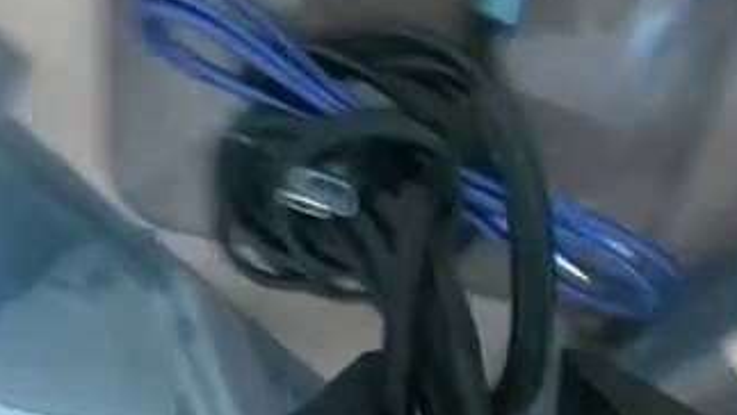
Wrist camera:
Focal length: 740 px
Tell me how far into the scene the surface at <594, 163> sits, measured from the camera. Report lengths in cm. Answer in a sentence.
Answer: The camera sees the surface at <594, 163> at a depth of 22 centimetres.
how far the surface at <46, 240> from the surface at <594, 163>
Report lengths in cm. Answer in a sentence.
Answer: The Euclidean distance from the surface at <46, 240> to the surface at <594, 163> measures 16 centimetres.
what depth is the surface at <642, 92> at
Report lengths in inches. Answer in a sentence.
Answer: The distance from the camera to the surface at <642, 92> is 8 inches.
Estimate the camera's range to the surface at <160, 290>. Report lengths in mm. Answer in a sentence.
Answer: The z-distance from the camera to the surface at <160, 290> is 254 millimetres.
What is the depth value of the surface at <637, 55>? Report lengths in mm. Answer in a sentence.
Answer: In this image, the depth of the surface at <637, 55> is roughly 207 millimetres.
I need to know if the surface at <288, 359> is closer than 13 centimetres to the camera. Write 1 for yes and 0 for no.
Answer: 0
